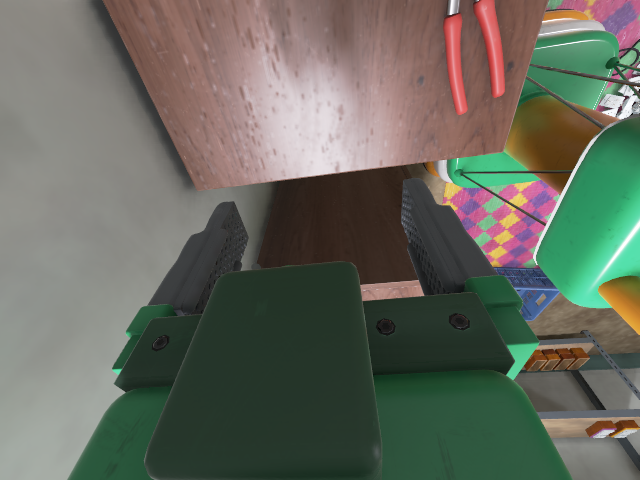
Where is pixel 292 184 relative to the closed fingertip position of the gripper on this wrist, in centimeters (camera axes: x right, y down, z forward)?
(-9.6, -17.8, 77.8)

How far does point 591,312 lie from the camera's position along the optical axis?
1859 millimetres

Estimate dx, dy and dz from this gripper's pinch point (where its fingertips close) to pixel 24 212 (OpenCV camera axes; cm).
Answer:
(-22.4, -0.4, 4.4)

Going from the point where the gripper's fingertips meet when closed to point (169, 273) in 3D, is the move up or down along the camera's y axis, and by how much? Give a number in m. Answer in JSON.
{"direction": "down", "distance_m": 0.031}

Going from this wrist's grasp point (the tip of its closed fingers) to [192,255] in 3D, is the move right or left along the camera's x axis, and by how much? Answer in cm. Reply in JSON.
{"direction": "left", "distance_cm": 5.6}

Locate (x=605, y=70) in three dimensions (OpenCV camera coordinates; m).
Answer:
(0.754, -0.448, 0.702)

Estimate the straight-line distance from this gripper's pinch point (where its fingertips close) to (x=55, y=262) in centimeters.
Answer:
23.0

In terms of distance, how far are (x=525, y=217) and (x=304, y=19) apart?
4.997 feet

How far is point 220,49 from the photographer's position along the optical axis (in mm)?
297

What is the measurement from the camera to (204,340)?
0.046 meters

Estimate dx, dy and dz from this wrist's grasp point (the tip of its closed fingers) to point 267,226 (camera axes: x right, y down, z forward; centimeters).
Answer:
(-14.9, -2.1, 59.9)

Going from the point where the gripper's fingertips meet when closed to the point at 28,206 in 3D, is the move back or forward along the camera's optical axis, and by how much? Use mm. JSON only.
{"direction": "forward", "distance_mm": 47}

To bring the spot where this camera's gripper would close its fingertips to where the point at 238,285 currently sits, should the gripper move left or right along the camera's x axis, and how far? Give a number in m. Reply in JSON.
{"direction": "left", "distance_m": 0.017}

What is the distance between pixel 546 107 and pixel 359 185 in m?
0.505

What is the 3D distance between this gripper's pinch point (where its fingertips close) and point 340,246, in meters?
0.492

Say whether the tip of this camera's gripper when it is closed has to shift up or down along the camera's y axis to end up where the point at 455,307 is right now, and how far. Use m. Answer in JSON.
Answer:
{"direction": "down", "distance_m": 0.035}

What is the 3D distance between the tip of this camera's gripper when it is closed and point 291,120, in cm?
23.4

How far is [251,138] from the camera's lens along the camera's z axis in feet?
1.179

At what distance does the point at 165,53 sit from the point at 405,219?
0.336 m

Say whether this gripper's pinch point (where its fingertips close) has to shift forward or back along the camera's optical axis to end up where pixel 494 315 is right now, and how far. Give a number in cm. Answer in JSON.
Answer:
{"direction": "back", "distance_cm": 8.1}
